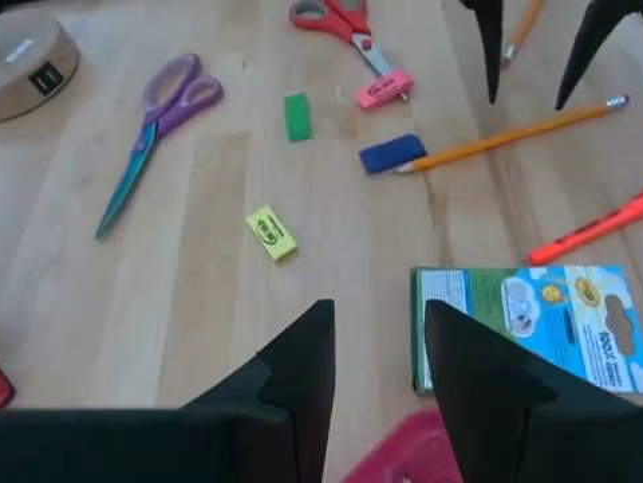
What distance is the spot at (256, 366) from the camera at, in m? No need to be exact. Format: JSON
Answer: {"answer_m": 0.07}
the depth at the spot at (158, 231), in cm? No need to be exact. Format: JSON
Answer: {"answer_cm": 34}
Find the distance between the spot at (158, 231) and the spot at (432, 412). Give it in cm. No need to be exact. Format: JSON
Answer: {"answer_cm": 24}
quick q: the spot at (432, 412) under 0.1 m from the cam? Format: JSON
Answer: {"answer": false}
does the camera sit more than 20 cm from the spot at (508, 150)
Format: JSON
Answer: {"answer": true}
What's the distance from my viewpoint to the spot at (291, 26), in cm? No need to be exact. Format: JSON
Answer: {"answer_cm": 45}
